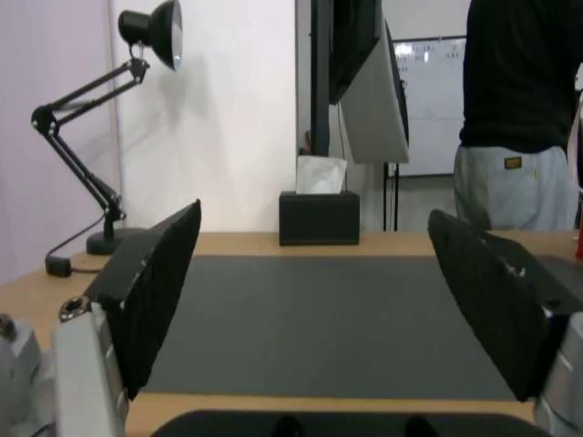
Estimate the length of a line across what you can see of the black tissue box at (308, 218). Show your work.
True span ≈ 19.5 cm
Opposite edges: (279, 218), (359, 218)
Span in pixels = 359 - 279 = 80 px
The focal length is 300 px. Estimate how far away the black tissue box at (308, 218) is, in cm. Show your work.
Distance = focal length · true span / span in pixels = 300 · 19.5 / 80 = 73.1 cm
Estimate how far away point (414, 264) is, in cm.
56.6
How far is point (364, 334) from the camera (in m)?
0.357
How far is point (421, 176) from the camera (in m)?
2.709
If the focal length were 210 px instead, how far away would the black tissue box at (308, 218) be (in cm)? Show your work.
Distance = focal length · true span / span in pixels = 210 · 19.5 / 80 = 51.2 cm
